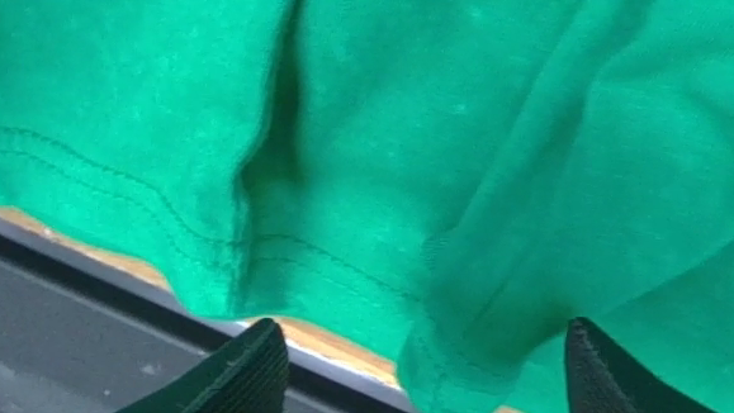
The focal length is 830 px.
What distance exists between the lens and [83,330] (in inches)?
9.73

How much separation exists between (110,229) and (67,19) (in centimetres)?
4.8

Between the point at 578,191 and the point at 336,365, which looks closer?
the point at 578,191

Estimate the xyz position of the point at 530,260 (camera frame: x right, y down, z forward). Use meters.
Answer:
(0.032, 0.010, 0.157)

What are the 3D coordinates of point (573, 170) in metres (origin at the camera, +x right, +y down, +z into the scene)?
(0.037, -0.006, 0.146)

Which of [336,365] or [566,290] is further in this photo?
[336,365]

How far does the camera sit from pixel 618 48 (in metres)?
0.138

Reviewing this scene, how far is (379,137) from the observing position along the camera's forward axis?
0.549 feet

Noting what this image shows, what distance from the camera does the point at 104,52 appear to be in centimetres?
17.9

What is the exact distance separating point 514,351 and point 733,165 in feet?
0.188

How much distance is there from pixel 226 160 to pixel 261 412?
5.5 cm

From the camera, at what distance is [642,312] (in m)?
0.157

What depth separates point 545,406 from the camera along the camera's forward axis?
0.571ft

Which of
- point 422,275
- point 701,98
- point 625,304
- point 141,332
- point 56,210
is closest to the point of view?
point 701,98

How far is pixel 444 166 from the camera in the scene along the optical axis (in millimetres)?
165

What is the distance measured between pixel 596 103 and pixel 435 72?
32 mm

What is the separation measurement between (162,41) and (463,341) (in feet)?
0.280

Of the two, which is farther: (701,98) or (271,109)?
(271,109)

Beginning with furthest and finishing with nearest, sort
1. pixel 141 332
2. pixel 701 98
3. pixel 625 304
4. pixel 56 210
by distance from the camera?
1. pixel 141 332
2. pixel 56 210
3. pixel 625 304
4. pixel 701 98

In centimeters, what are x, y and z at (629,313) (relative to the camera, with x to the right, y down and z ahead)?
(5.2, 2.1, 15.7)

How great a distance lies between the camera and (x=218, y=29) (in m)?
0.160

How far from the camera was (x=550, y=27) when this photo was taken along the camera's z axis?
14.5 cm

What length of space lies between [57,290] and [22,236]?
18 millimetres
